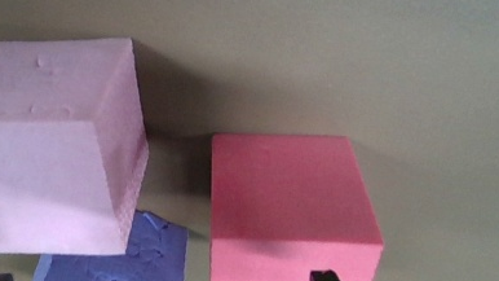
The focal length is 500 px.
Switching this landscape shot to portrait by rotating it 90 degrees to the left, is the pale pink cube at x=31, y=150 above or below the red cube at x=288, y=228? below
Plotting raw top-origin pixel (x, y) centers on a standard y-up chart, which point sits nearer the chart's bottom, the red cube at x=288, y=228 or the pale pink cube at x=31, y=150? the pale pink cube
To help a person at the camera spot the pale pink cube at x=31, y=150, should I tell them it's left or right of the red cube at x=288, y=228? left
